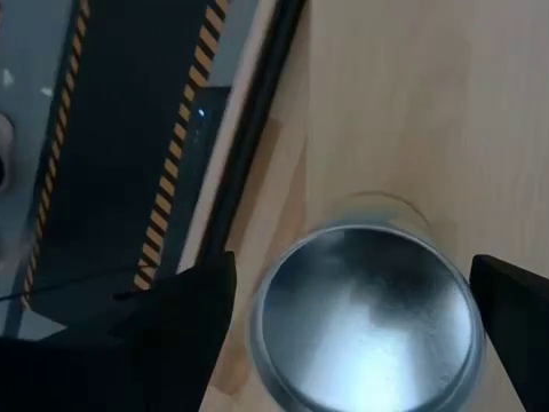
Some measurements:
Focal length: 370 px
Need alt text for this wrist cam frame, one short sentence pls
A round, shiny silver object sits between dark gripper fingers above a pale wood surface, with black-and-orange striped tape off to the left.

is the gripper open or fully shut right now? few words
Not fully shut, fingers apart

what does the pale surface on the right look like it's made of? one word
Wood

